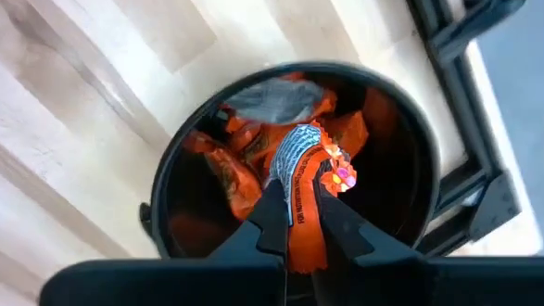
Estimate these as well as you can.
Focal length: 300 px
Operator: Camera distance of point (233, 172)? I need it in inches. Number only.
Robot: 8.5
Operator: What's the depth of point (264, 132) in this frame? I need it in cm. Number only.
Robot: 21.1
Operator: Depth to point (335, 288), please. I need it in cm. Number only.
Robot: 7.2
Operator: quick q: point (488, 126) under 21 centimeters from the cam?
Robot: No
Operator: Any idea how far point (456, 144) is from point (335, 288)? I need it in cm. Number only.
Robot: 27.8
